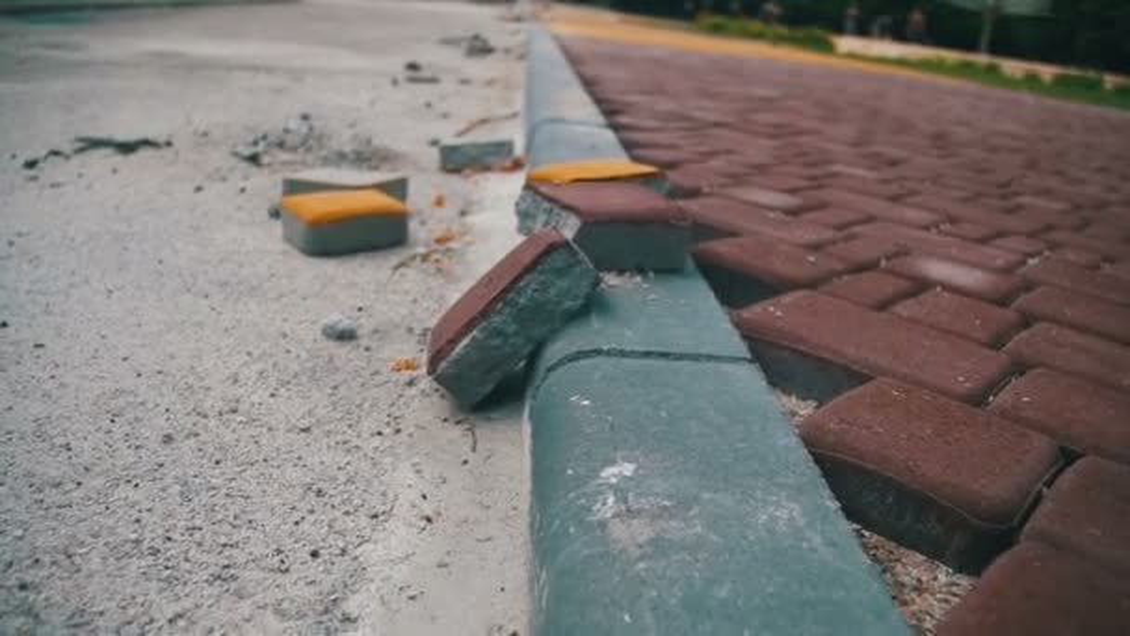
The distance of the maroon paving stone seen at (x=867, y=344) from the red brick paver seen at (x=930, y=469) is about 16 centimetres.
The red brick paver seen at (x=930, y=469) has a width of 8 centimetres.
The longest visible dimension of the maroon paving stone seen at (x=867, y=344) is 18 centimetres.
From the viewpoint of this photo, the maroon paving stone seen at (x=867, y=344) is 72 centimetres away.
